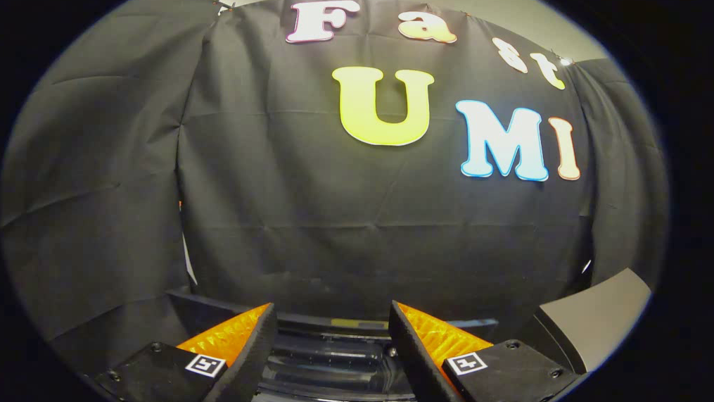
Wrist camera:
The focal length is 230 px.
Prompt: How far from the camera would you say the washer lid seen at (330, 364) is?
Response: around 15.7 centimetres

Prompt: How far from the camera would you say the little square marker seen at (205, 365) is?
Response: around 5.0 centimetres

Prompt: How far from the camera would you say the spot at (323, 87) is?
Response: around 63.7 centimetres

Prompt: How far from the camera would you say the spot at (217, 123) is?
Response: around 55.6 centimetres

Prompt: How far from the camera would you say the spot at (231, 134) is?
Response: around 57.6 centimetres

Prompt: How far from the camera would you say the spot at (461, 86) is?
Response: around 64.0 centimetres

